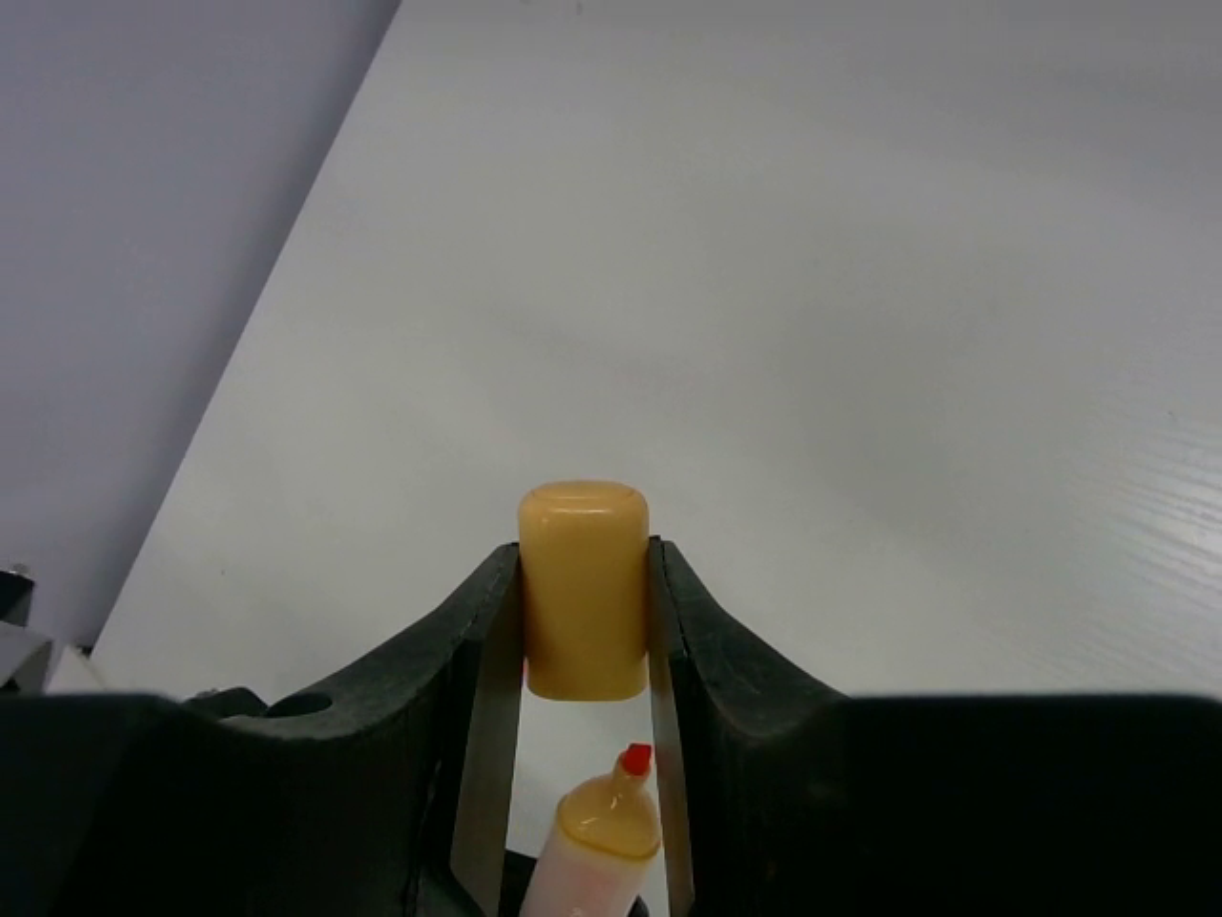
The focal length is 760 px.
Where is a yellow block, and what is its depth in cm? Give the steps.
Location: (583, 530)
Edge pixels: (584, 482), (584, 700)
Size in pixels = 700 - 482 = 218 px
Physical size ≈ 4.1 cm
Distance from the camera = focal length * physical size / size in pixels = 760 * 4.1 / 218 = 14.3 cm
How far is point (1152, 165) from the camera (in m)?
0.286
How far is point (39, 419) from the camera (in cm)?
49.4
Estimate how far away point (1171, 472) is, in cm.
26.0
